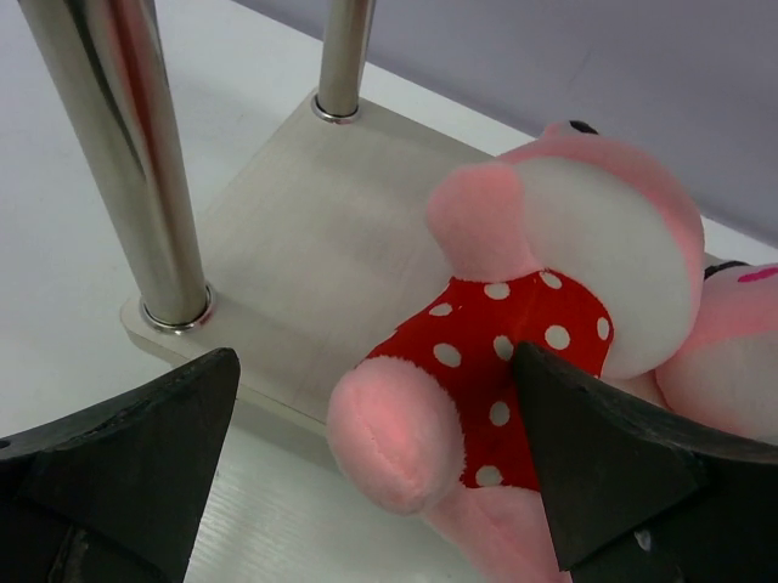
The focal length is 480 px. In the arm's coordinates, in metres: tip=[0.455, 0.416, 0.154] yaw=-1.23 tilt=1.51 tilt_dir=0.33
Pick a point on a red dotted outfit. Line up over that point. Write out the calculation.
Red dotted outfit: pixel (463, 339)
Where the gripper would land: (374, 356)
Gap right in the image ≈ 0.025 m
Gap up in the image ≈ 0.002 m
Image right, in the arm's axes = (cos(yaw), sin(yaw)) = (cos(-1.23), sin(-1.23)) = (0.334, -0.942)
Image up, in the arm's axes = (-sin(yaw), cos(yaw)) = (0.942, 0.334)
Move = gap right × image right + gap up × image up = 0.025 × (0.334, -0.942) + 0.002 × (0.942, 0.334) = (0.010, -0.023) m
Target = tip + move = (0.455, 0.416) + (0.010, -0.023) = (0.465, 0.393) m
Length of the move = √(0.010² + (-0.023)²) = 0.025 m
Lined up already (within 0.02 m)? 0.025 ≥ 0.02, so no
